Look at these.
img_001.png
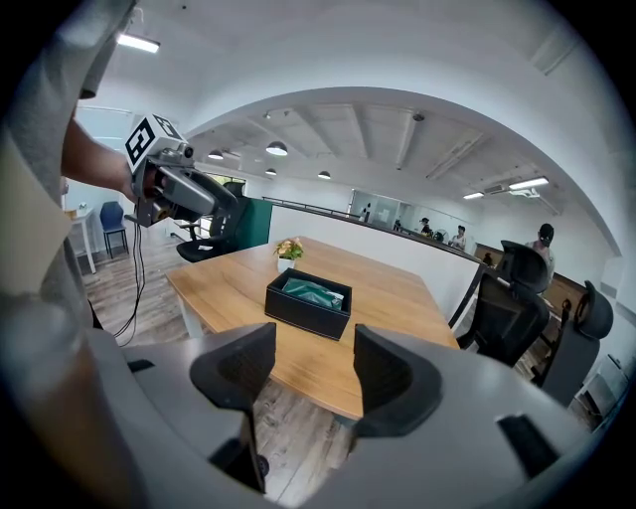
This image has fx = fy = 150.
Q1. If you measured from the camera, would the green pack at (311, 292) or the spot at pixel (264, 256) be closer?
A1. The green pack at (311, 292)

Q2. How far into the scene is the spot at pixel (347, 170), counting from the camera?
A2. 5.91 m

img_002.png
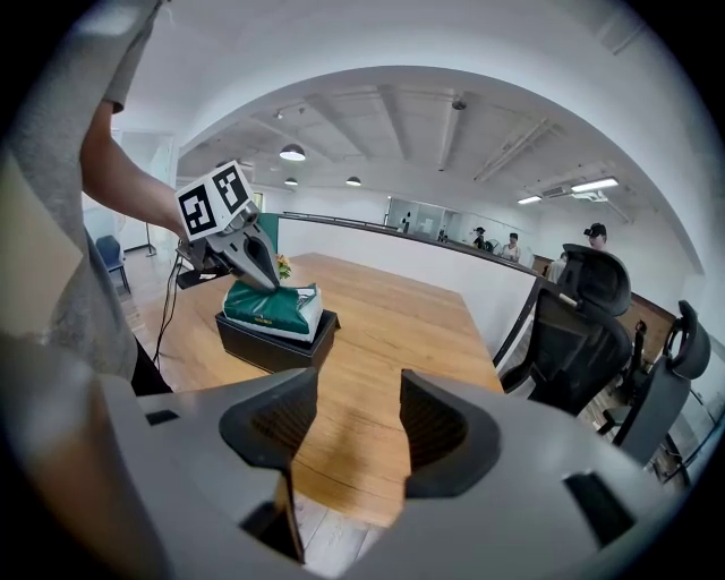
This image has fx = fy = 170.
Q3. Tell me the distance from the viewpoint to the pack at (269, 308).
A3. 0.25 m

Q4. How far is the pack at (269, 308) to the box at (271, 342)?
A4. 0.06 m

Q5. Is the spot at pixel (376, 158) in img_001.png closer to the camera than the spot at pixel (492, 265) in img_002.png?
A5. No

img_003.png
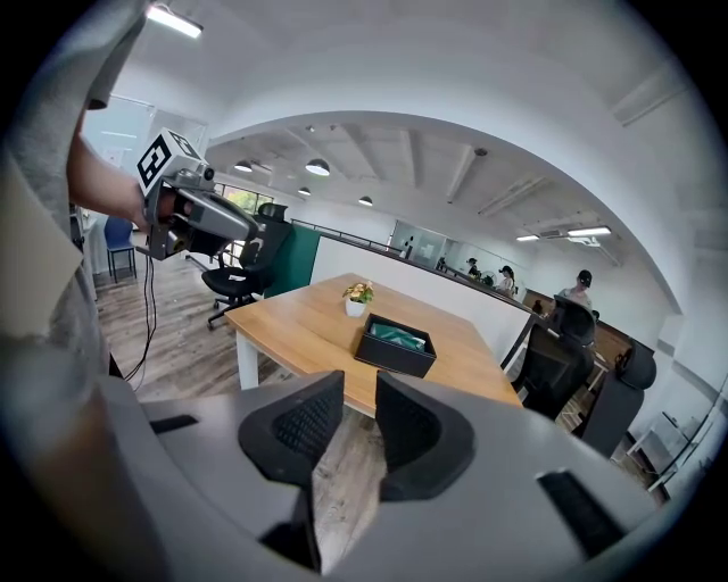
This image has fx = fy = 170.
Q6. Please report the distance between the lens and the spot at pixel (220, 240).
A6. 0.17 m

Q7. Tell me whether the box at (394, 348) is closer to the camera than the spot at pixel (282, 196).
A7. Yes

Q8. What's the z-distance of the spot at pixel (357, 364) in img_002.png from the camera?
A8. 0.36 m

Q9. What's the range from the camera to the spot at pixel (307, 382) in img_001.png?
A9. 0.23 m

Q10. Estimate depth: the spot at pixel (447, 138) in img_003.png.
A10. 2.42 m

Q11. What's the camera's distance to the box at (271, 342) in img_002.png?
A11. 0.25 m

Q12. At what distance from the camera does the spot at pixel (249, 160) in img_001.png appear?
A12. 5.61 m

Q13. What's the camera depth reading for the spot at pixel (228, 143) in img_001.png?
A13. 4.59 m

